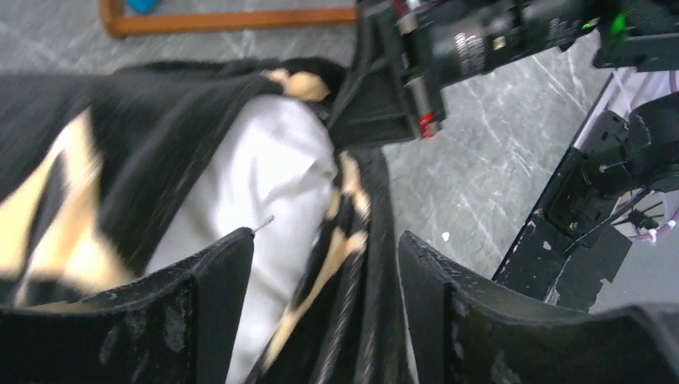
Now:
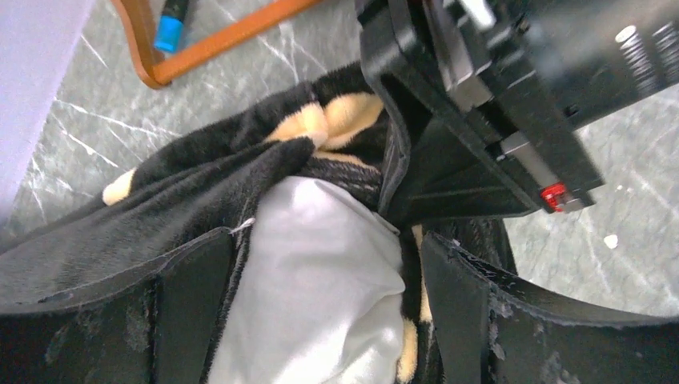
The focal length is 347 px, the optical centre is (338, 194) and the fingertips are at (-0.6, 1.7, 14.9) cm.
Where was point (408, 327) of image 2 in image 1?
[336, 191]
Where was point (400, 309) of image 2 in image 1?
[332, 181]
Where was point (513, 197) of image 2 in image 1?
[405, 123]
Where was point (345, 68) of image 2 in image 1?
[311, 58]
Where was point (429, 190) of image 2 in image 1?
[361, 115]
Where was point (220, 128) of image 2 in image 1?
[205, 66]
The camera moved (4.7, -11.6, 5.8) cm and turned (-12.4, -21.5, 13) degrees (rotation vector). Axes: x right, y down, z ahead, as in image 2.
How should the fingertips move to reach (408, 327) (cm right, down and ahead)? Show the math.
In image 1: (336, 191)
Lens distortion: small
Corrected for the turn = (336, 191) rotated by (12.4, 21.5, -13) degrees = (464, 96)
Shift in y = 96 − 327 = -231 px
Pixels from centre = 96 − 194 = -98 px
Depth = (focal length × move down − pixels from centre × move ahead) ÷ shift = (347 × (-11.6) − (-98) × 5.8) ÷ (-231) = (-4025.2 − (-568.4)) ÷ (-231) = -3456.8 ÷ (-231) = 15.0 cm
Right of the camera = (x − centre x) × depth ÷ focal length = (408 − 338) × 15.0 ÷ 347 = 3.0 cm
Down from the camera = (y − centre y) × depth ÷ focal length = (327 − 194) × 15.0 ÷ 347 = 5.7 cm
From the fingertips = (right, down, depth) − fingertips = (3.0, 5.7, 15.0) − (-0.6, 1.7, 14.9) = (3.6, 4.0, 0.1) cm
If I closed now, would that point be between the fingertips? no
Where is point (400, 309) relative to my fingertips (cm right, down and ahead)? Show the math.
In image 1: (332, 181)
Lens distortion: small
Corrected for the turn = (332, 181) rotated by (12.4, 21.5, -13) degrees = (457, 86)
Shift in y = 86 − 309 = -223 px
Pixels from centre = 86 − 194 = -108 px
Depth = (focal length × move down − pixels from centre × move ahead) ÷ shift = (347 × (-11.6) − (-108) × 5.8) ÷ (-223) = (-4025.2 − (-626.4)) ÷ (-223) = -3398.8 ÷ (-223) = 15.2 cm
Right of the camera = (x − centre x) × depth ÷ focal length = (400 − 338) × 15.2 ÷ 347 = 2.7 cm
Down from the camera = (y − centre y) × depth ÷ focal length = (309 − 194) × 15.2 ÷ 347 = 5.0 cm
From the fingertips = (right, down, depth) − fingertips = (2.7, 5.0, 15.2) − (-0.6, 1.7, 14.9) = (3.3, 3.3, 0.3) cm
If I closed now, would that point be between the fingertips? no
